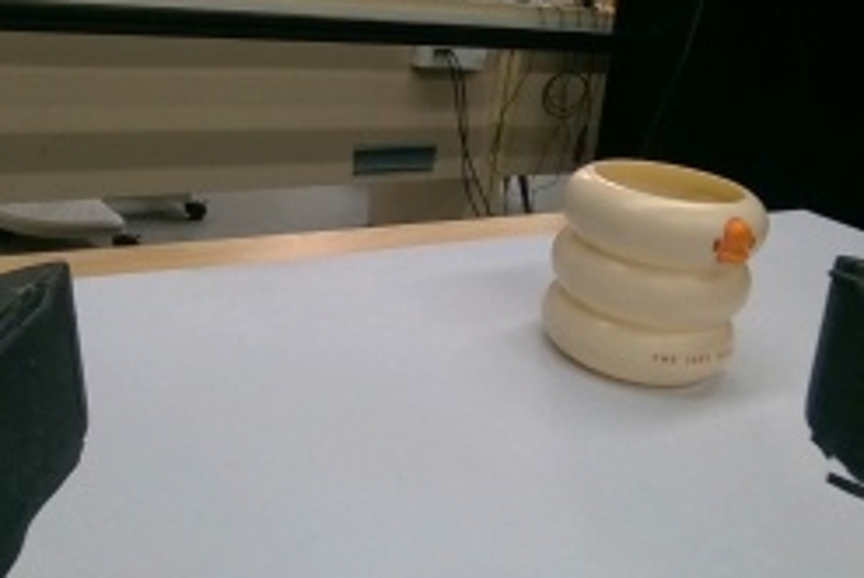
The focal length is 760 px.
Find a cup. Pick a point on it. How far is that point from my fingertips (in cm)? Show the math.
Where the fingertips would meet: pixel (430, 291), depth ≈ 11.4 cm
Cup: pixel (652, 271), depth ≈ 37.2 cm
Forward = object depth - fingertip depth = 37.2 - 11.4 = 25.8 cm
Right of the fingertips ≈ 13.1 cm
Down from the fingertips ≈ 0.7 cm
Total distance = √(forward² + right² + down²) = √(25.8² + 13.1² + 0.7²) = 28.9 cm
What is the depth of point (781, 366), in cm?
43.1
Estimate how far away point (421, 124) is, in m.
1.749
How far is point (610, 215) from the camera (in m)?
0.375
